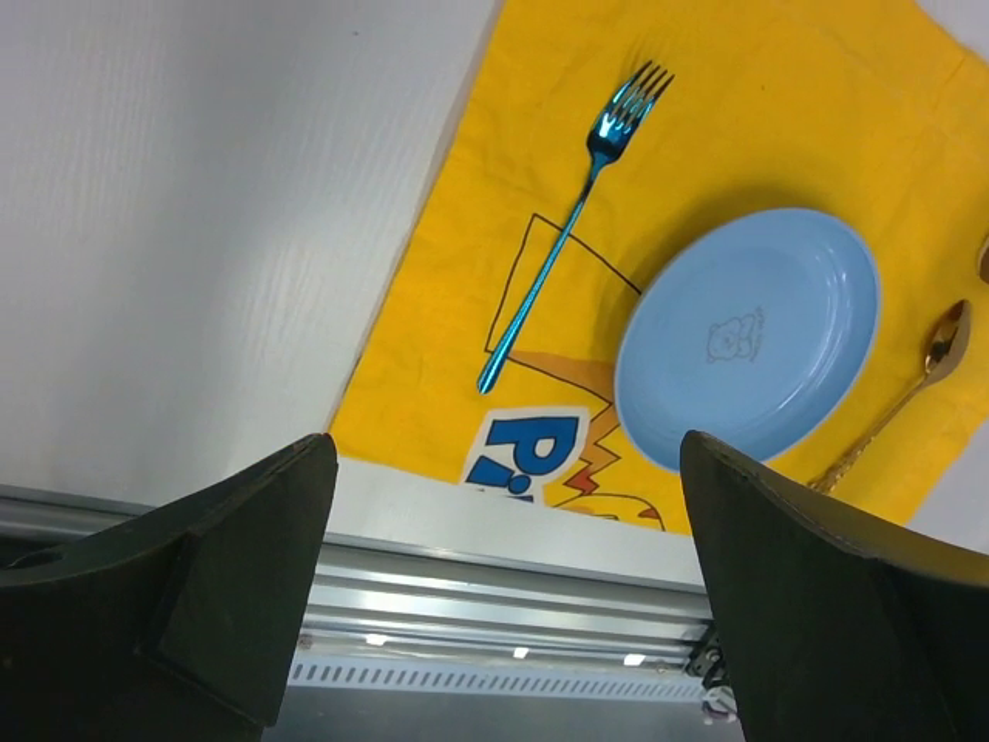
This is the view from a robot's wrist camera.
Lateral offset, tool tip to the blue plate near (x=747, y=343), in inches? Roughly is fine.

right: 7 inches

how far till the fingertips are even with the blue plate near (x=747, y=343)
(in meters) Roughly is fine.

approximately 0.21 meters

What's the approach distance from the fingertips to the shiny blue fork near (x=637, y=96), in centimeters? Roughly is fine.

approximately 25 centimeters

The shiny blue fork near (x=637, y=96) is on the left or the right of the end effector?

right

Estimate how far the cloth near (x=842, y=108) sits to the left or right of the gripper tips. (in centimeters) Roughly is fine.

right: 20 centimeters

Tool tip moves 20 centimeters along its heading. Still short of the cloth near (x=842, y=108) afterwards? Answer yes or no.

yes

